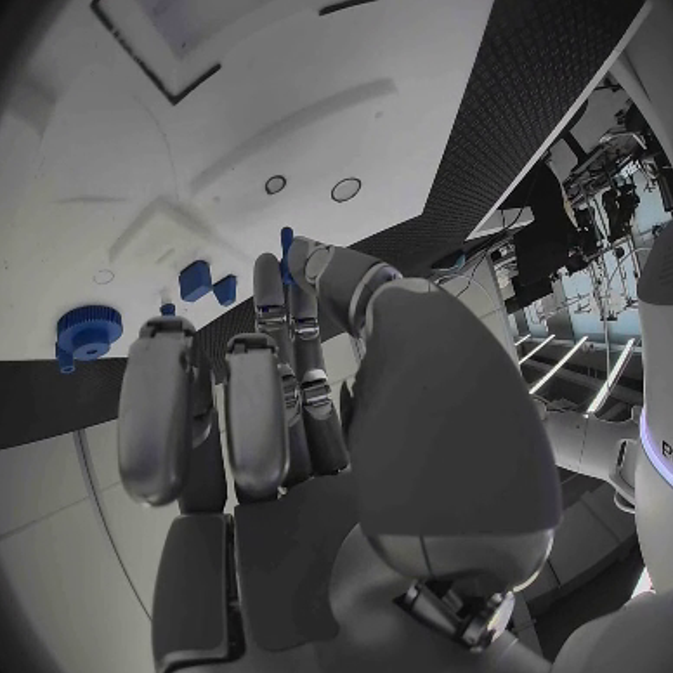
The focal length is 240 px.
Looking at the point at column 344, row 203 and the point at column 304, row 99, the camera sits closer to the point at column 304, row 99.
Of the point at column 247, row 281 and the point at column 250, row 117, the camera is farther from the point at column 247, row 281.
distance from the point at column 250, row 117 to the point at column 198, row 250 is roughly 0.087 m
